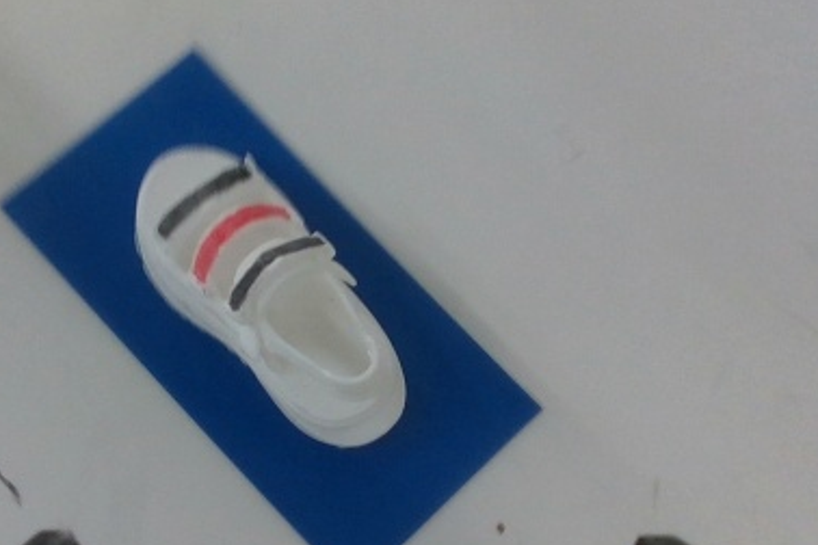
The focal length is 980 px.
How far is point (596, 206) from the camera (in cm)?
39.5
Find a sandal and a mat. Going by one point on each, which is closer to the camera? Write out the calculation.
Sandal: at (273, 301), depth ~ 33.2 cm
Mat: at (457, 440), depth ~ 37.0 cm
Compare the depths: 33.2 < 37.0
Closer: sandal
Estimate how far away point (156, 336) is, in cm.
37.1
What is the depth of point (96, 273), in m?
0.372
